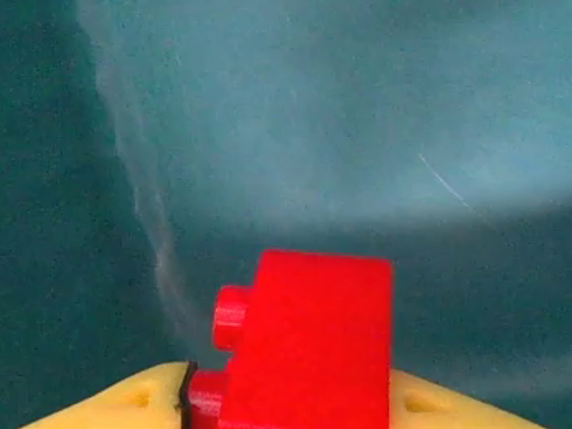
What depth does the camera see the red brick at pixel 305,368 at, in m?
0.08 metres.
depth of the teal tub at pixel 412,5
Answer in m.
0.13 metres.
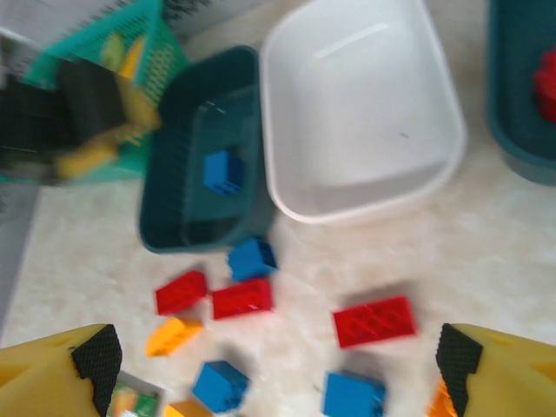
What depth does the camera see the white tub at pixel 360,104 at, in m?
0.36 metres.
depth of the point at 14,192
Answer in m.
0.70 metres.
